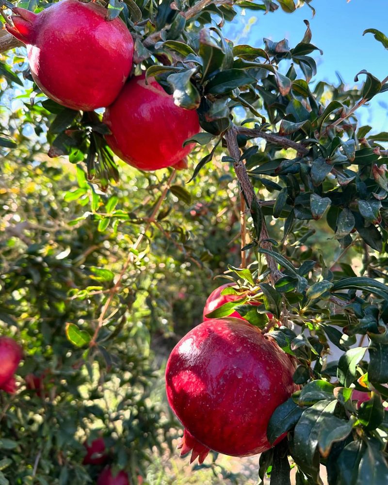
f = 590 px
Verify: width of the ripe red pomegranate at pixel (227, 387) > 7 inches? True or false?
False.

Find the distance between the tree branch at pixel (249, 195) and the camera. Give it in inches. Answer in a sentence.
From where the picture was taken, the tree branch at pixel (249, 195) is about 17.4 inches away.

